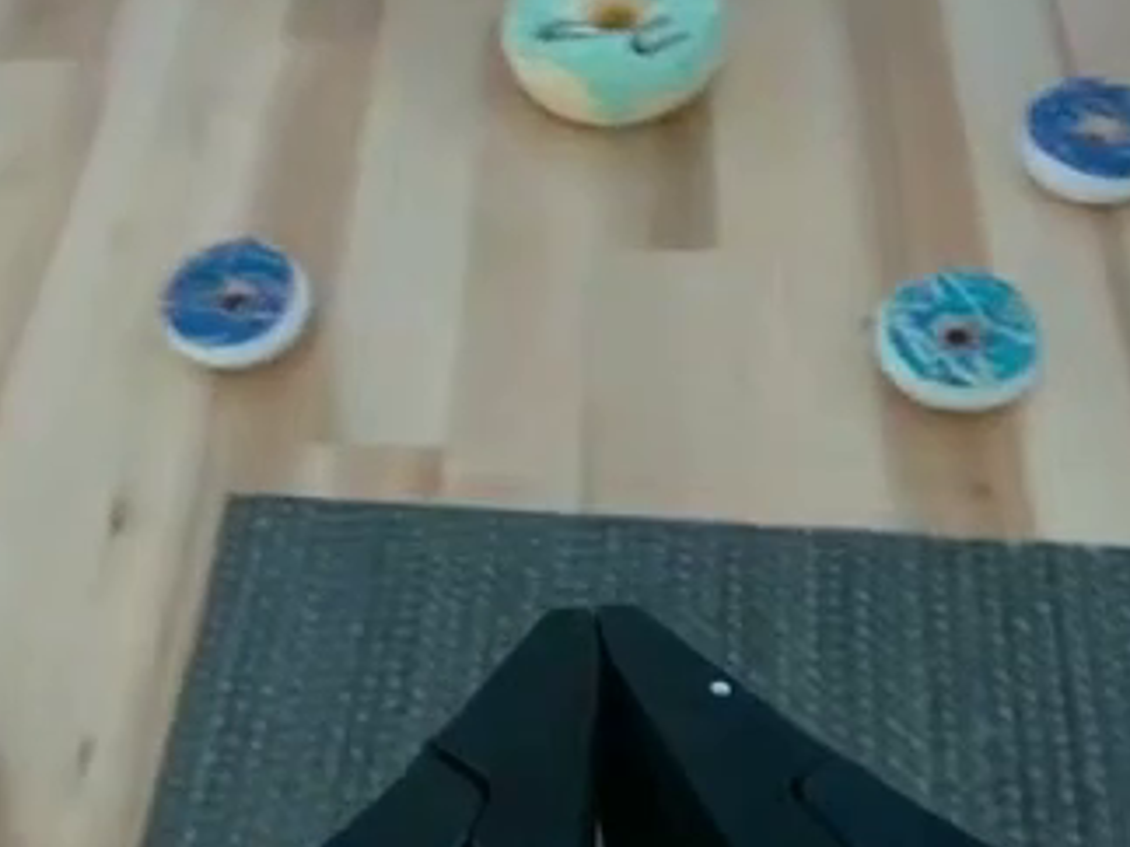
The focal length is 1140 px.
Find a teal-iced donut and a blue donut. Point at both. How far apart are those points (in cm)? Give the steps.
Teal-iced donut: at (610, 36), depth ≈ 40.8 cm
Blue donut: at (1100, 124), depth ≈ 38.1 cm
Offset in the image plane ≈ 16.8 cm
Depth offset = 40.8 - 38.1 = 2.7 cm
Straight-line distance = √(offset in the image plane² + depth offset²) = √(16.8² + 2.7²) = 17.0 cm
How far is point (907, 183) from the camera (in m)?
0.397
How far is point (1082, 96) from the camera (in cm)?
38.8
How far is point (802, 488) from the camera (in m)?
0.341
